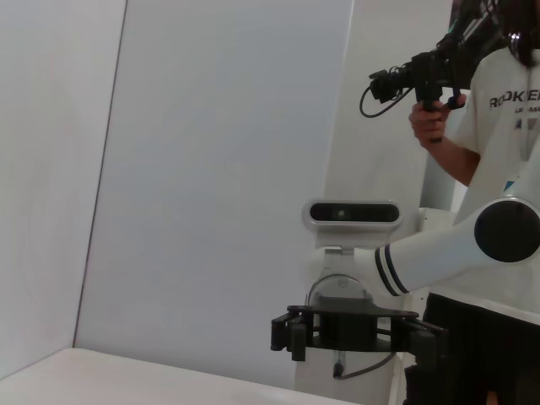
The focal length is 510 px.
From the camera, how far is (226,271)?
874mm

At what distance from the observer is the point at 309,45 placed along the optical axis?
90.2cm

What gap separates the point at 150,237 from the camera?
0.888 meters

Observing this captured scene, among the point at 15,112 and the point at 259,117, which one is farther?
the point at 259,117

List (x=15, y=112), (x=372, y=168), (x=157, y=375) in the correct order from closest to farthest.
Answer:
(x=15, y=112)
(x=157, y=375)
(x=372, y=168)

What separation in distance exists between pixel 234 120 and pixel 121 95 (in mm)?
203

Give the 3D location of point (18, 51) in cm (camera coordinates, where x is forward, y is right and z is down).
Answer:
(65.0, -30.9, -19.3)

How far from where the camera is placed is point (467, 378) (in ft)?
3.467

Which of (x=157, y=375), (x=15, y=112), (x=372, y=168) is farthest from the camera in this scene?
(x=372, y=168)

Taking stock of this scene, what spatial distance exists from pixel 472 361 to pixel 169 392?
2.100ft

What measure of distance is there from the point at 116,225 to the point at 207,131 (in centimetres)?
22.8

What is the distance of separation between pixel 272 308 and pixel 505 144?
1.802 ft

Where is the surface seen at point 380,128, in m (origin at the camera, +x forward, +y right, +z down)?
(1.887, 0.422, -0.280)

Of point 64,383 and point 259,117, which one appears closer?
point 64,383

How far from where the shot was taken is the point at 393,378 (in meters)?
1.866

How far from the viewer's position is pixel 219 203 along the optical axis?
2.902ft

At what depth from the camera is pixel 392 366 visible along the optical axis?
6.113 feet

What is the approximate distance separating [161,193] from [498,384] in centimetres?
74.2

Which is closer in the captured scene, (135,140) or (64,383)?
(64,383)

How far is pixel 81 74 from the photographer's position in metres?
0.806

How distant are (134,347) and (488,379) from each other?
687 millimetres

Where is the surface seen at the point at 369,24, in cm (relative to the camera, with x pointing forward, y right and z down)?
(193.8, 39.0, -67.8)

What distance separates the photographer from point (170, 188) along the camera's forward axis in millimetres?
892
